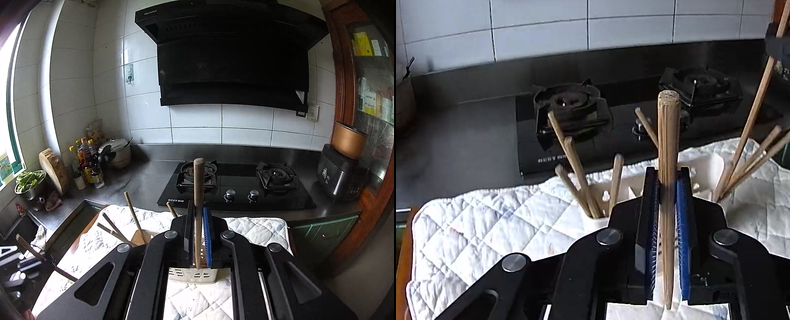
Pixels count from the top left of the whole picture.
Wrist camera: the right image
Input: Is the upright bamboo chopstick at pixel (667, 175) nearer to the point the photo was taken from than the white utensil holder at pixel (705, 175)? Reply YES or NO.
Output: YES
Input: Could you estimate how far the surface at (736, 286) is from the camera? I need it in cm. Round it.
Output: 7 cm
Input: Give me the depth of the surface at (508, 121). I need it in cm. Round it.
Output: 87 cm
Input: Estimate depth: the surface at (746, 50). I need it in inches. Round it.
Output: 45 in
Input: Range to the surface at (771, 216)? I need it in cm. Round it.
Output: 46 cm
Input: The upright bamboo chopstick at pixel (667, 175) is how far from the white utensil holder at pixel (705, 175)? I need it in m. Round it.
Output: 0.32 m
